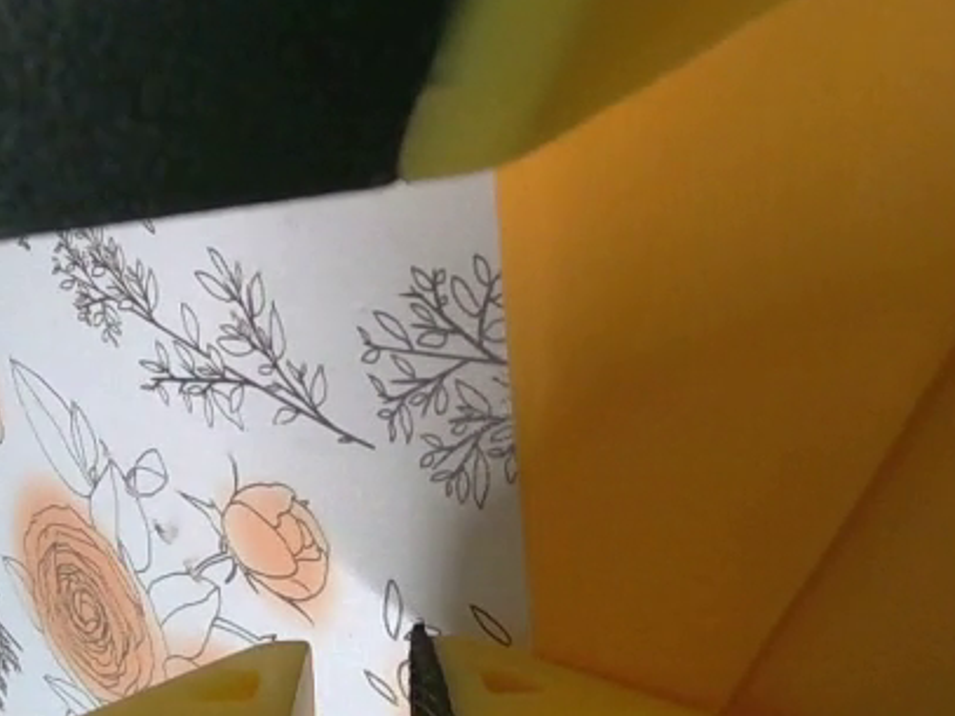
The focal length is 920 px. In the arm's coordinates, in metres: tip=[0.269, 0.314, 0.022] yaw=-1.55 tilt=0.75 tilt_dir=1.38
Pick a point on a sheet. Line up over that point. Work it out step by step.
Sheet: at (36, 473)
Where the gripper would land: (429, 635)
Gap right in the image ~ -0.082 m
Gap up in the image ~ -0.005 m (as if seen from straight overhead; perspective puts the point's pixel above the landing spot)
Image right, in the arm's axes = (cos(yaw), sin(yaw)) = (cos(-1.55), sin(-1.55)) = (0.021, -1.000)
Image up, in the arm's axes = (-sin(yaw), cos(yaw)) = (1.000, 0.021)
Move = gap right * image right + gap up * image up = -0.082 * (0.021, -1.000) + (-0.005) * (1.000, 0.021) = (-0.007, 0.082) m
New position = tip + move = (0.269, 0.314) + (-0.007, 0.082) = (0.262, 0.396) m
Length of the move = sqrt((-0.007)**2 + 0.082**2) = 0.082 m
Lined up before moving (within 0.02 m)? 0.082 >= 0.02, so no
